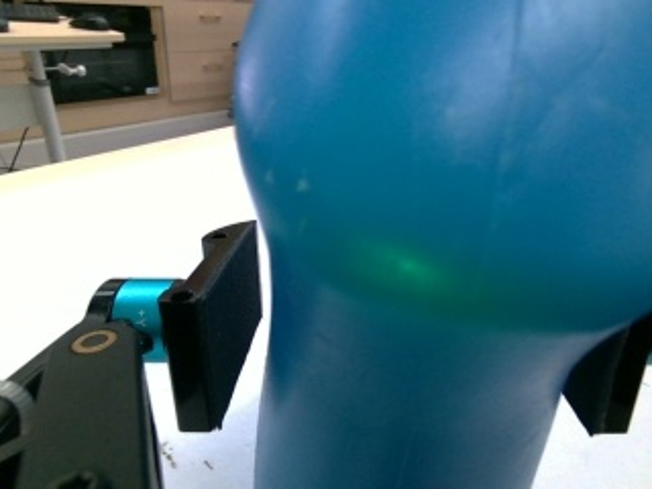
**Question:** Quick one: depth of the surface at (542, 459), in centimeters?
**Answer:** Approximately 17.8 cm.

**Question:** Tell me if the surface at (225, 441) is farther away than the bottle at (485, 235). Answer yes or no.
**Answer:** Yes

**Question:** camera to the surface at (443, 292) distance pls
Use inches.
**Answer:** 1.8 in from the camera.

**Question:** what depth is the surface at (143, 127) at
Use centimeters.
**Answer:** The camera is 255.8 cm from the surface at (143, 127).

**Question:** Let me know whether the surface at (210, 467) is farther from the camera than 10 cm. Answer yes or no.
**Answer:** Yes

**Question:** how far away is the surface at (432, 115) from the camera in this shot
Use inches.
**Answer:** Looks like 1.6 in.

